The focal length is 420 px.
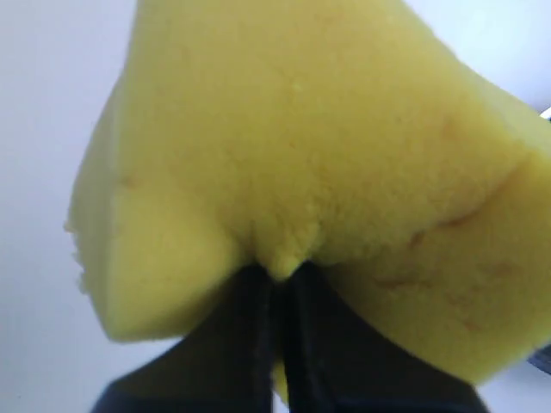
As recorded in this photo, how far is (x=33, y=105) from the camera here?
1.042 ft

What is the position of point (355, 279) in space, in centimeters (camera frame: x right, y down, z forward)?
(2.0, 2.3, 10.5)

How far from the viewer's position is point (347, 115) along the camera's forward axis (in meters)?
0.097

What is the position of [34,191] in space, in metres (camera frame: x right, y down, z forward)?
(-0.180, 0.003, 0.322)

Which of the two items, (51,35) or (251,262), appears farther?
(51,35)

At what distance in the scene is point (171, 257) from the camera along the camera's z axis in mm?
105

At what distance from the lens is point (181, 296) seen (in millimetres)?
108

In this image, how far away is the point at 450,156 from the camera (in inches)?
3.88

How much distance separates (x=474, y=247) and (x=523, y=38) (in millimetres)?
325

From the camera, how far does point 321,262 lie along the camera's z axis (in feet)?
0.349

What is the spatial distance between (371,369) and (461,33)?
348mm

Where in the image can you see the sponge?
(293,155)

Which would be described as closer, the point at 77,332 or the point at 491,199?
the point at 491,199

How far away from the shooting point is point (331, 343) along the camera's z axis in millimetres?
70

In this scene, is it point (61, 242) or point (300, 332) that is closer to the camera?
point (300, 332)

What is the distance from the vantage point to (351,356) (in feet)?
0.215

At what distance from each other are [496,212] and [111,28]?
306 millimetres

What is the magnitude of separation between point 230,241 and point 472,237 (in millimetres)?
57
